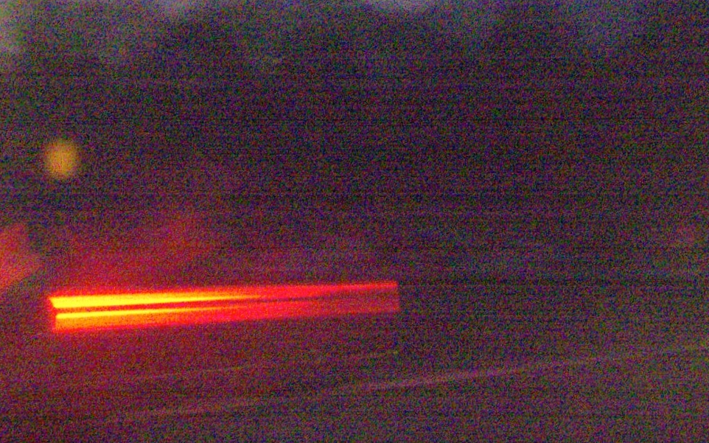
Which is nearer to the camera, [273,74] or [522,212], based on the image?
[522,212]

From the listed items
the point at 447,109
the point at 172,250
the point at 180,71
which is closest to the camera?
the point at 172,250

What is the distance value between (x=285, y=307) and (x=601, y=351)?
5494 mm

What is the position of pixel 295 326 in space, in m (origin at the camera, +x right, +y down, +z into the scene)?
(-0.29, 0.50, 3.65)

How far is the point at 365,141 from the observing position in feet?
79.4

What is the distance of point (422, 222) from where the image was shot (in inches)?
866

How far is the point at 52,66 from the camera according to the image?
38449 millimetres

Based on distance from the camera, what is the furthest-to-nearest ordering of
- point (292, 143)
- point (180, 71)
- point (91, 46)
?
point (91, 46) → point (180, 71) → point (292, 143)

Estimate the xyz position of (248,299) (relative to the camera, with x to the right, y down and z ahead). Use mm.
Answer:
(-509, 362, 3522)

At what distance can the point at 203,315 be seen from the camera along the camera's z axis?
3.39 m

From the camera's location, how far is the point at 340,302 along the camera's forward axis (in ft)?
12.5

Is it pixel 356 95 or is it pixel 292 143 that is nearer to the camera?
pixel 292 143

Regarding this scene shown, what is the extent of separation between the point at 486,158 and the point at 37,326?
68.8 feet

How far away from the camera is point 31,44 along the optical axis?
3794 centimetres

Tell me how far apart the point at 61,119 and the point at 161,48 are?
4835 mm

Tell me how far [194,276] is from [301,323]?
1.87 feet

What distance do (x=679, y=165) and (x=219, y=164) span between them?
53.9ft

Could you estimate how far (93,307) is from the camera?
330cm

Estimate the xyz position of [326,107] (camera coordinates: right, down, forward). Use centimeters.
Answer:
(-95, -380, 2511)

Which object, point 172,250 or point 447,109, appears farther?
point 447,109

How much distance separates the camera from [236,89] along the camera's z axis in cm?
2838

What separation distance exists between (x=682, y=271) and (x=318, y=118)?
12603 millimetres

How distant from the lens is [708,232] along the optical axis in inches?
938
